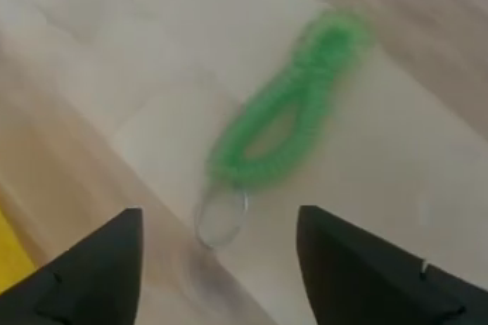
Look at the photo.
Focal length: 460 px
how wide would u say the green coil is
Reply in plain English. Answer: The width across the green coil works out to 2 centimetres.
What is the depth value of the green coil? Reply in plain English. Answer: The depth of the green coil is 15 centimetres.
